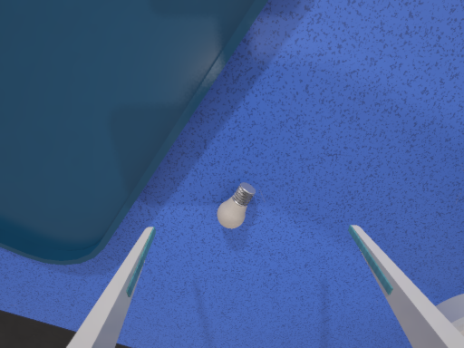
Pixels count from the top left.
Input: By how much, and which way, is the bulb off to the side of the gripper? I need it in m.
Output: 0.008m to the left
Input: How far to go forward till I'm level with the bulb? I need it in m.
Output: 0.027m
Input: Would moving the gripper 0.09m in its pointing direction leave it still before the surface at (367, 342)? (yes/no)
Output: no
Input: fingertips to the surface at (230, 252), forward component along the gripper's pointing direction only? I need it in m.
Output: 0.043m
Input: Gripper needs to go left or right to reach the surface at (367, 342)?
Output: right
